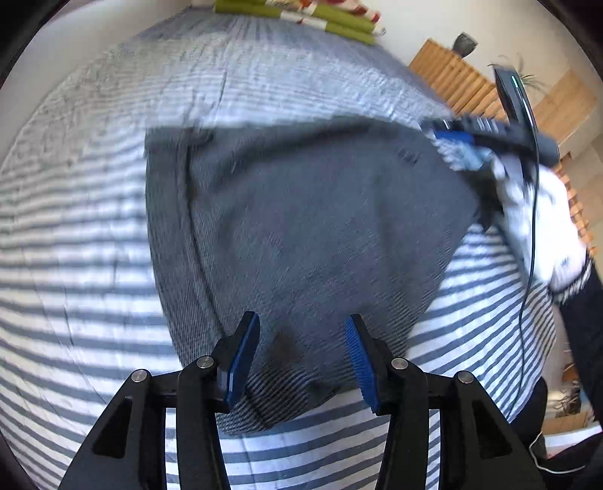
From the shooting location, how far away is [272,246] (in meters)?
0.20

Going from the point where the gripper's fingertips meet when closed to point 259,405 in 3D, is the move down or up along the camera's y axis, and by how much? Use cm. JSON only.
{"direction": "down", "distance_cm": 7.4}

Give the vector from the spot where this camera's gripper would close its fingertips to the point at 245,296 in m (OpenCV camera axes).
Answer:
(-0.045, -0.003, 0.047)

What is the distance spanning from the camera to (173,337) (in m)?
0.15

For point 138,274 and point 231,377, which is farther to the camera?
point 138,274

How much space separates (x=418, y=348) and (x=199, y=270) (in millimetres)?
230

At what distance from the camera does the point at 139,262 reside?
16.6cm

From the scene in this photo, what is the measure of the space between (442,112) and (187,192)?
36.14 inches

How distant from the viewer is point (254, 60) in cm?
38.7

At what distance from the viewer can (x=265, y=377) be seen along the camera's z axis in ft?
0.50

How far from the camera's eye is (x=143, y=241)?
0.574 ft

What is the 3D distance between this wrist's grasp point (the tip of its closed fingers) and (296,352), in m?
0.05

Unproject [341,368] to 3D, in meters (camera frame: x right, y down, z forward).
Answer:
(0.030, 0.089, 0.168)

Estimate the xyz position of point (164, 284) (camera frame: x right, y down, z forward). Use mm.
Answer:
(-113, 22, 163)

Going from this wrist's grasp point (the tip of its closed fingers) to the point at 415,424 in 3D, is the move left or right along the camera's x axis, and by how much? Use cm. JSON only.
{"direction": "right", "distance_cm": 3.3}

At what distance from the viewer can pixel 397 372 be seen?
0.07 m

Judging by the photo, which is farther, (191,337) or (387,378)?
(191,337)

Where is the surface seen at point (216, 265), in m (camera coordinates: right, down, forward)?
(-0.070, 0.007, 0.179)

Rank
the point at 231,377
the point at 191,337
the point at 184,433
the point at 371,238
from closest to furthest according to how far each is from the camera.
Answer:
the point at 184,433
the point at 231,377
the point at 191,337
the point at 371,238

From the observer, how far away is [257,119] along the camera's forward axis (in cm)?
28.7

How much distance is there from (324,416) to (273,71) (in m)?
0.58

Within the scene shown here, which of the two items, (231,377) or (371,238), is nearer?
(231,377)

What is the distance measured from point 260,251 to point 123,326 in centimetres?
13.8

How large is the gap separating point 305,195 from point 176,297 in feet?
0.51

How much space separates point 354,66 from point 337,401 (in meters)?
0.82

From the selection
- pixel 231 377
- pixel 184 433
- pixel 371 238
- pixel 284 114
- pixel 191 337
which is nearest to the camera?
pixel 184 433

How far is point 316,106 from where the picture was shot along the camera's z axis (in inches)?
13.84
